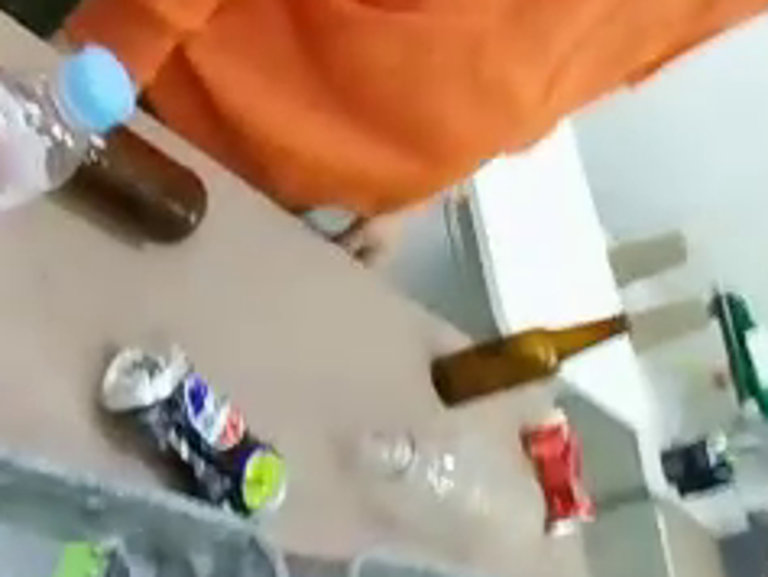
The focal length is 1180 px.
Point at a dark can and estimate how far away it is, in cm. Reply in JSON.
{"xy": [199, 429], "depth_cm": 67.0}
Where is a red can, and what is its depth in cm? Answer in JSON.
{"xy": [555, 471], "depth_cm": 124.1}
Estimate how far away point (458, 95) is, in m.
0.874
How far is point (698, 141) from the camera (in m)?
3.477
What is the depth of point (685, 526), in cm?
217.5
